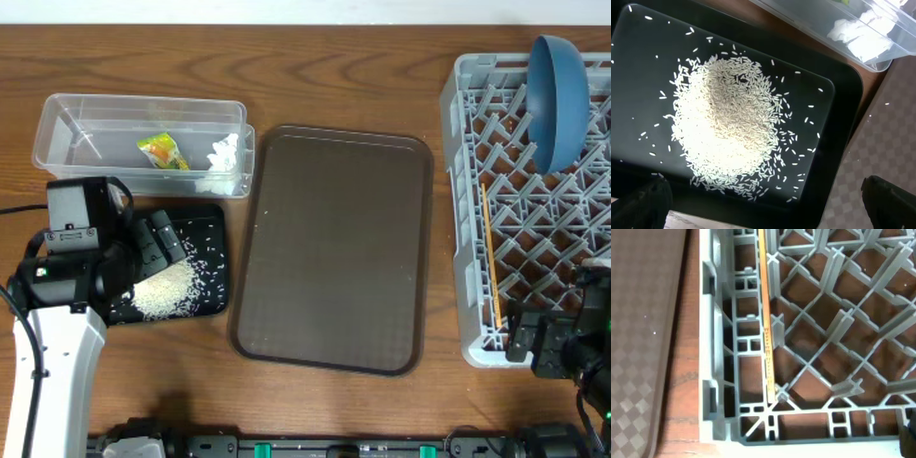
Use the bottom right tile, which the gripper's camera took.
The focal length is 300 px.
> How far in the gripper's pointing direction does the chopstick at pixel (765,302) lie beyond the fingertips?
roughly 22.2 cm
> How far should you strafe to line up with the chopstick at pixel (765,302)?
1.3 cm to the right
